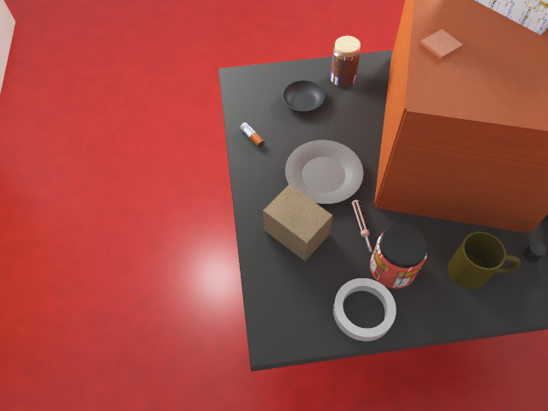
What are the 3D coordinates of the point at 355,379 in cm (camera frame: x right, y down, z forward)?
(23.2, 49.5, 138.7)

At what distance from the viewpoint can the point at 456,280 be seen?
872 mm

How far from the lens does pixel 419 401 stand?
53.37 inches

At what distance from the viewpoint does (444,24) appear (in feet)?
2.704

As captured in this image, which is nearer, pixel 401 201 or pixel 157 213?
pixel 401 201

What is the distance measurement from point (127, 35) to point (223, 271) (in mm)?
1230

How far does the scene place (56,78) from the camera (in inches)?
79.71

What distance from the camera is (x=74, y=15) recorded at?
87.79 inches

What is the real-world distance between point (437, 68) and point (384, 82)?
37.7 cm

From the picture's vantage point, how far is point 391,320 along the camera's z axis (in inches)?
32.37

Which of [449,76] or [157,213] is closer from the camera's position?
[449,76]

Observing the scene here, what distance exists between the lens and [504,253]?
2.677ft

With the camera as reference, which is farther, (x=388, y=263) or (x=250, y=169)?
(x=250, y=169)

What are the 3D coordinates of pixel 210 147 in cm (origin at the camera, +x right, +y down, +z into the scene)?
(-23.8, -21.6, 182.5)

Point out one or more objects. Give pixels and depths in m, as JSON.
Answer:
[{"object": "cap", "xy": [534, 252], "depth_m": 0.879}, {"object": "mug", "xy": [481, 255], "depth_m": 0.888}]

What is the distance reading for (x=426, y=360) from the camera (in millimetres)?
1413

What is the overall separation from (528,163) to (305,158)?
0.420 m

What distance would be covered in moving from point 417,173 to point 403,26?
13.02 inches
